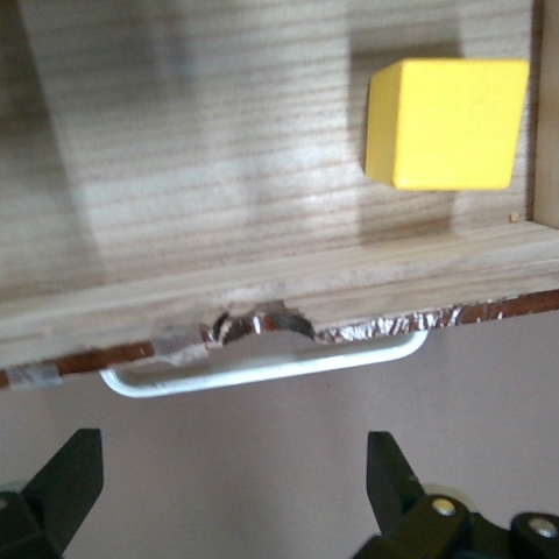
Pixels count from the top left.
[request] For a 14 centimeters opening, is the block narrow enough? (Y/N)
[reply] Y
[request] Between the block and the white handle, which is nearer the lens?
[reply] Between the white handle and the block, the lens is nearest to the block.
